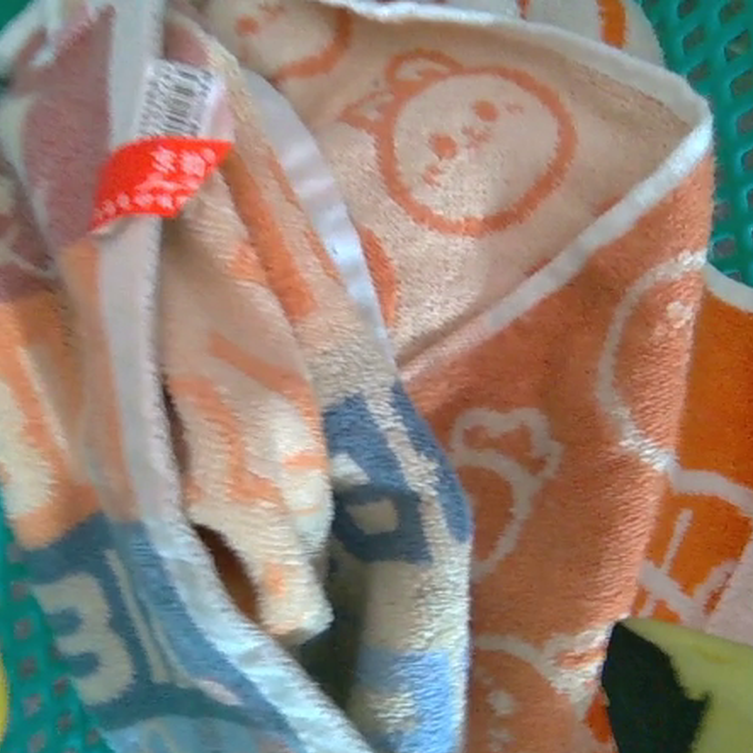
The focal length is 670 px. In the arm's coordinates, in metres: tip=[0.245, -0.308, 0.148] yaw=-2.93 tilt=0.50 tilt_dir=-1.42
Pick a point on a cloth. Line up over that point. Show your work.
Cloth: pixel (237, 374)
Going straight down, the gripper lands at: (296, 598)
Offset right in the picture ≈ -0.011 m
Offset up in the picture ≈ 0.044 m
Picture right, in the arm's axes = (cos(yaw), sin(yaw)) = (cos(-2.93), sin(-2.93)) = (-0.978, -0.210)
Picture up, in the arm's axes = (-sin(yaw), cos(yaw)) = (0.210, -0.978)
Move = offset right × picture right + offset up × picture up = -0.011 × (-0.978, -0.210) + 0.044 × (0.210, -0.978) = (0.020, -0.041) m
Goal = tip + move = (0.245, -0.308) + (0.020, -0.041) = (0.265, -0.349) m
Distance to move = √(0.020² + (-0.041)²) = 0.046 m
Already lined up (within 0.02 m)? 0.046 ≥ 0.02, so no
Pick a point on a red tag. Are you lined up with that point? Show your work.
Red tag: pixel (153, 174)
Going straight down, the gripper lands at: (296, 598)
Offset right in the picture ≈ -0.025 m
Offset up in the picture ≈ 0.082 m
Picture right, in the arm's axes = (cos(yaw), sin(yaw)) = (cos(-2.93), sin(-2.93)) = (-0.978, -0.210)
Picture up, in the arm's axes = (-sin(yaw), cos(yaw)) = (0.210, -0.978)
Move = offset right × picture right + offset up × picture up = -0.025 × (-0.978, -0.210) + 0.082 × (0.210, -0.978) = (0.042, -0.075) m
Goal = tip + move = (0.245, -0.308) + (0.042, -0.075) = (0.287, -0.383) m
Distance to move = √(0.042² + (-0.075)²) = 0.086 m
Lined up (within 0.02 m)? 0.086 ≥ 0.02, so no
